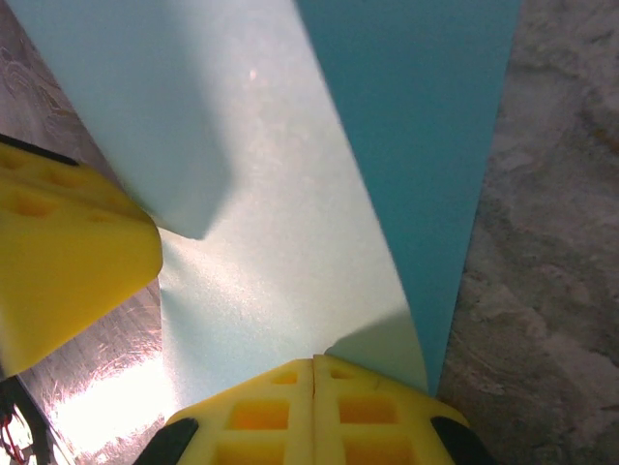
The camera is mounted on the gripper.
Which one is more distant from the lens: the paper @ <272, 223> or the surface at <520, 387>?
the paper @ <272, 223>

